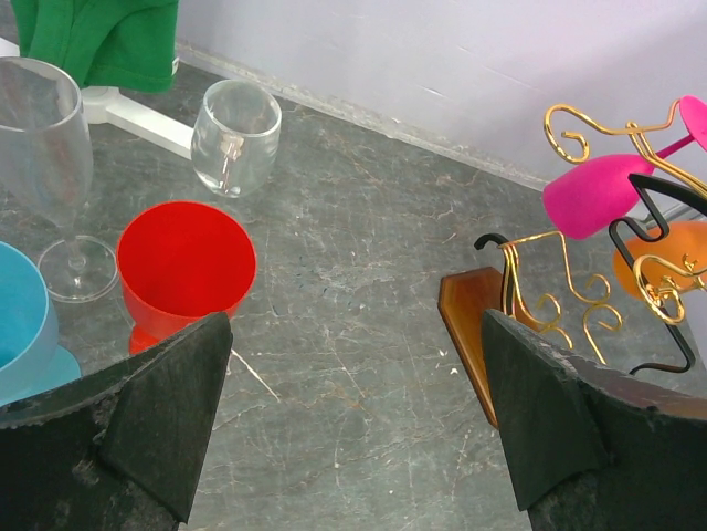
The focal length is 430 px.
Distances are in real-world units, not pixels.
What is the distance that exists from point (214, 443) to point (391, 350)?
0.674ft

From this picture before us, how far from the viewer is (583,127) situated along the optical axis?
2.093 feet

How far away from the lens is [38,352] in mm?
230

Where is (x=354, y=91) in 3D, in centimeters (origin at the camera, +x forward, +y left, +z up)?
(59.6, 0.9, 24.0)

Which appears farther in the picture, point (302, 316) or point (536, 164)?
point (536, 164)

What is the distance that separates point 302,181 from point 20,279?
0.343 m

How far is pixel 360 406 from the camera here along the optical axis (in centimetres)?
44.0

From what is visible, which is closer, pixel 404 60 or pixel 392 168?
pixel 404 60

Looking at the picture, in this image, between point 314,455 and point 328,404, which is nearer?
point 314,455

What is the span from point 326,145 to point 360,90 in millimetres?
90

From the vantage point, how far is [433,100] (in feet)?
1.973

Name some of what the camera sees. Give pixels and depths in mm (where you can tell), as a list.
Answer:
- clear tumbler (235, 135)
- rack (599, 303): 656 mm
- blue cup (21, 326): 292 mm
- red cup (182, 266): 334 mm
- clear wine glass (50, 167)

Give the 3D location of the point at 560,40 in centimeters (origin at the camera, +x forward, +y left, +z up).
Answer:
(52.2, -24.5, 27.4)

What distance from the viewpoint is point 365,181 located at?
0.589m

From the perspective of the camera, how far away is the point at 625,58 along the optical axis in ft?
1.774

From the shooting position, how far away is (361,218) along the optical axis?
55.7 centimetres

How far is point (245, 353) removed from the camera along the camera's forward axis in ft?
1.372

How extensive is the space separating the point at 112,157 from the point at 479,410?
0.494 meters
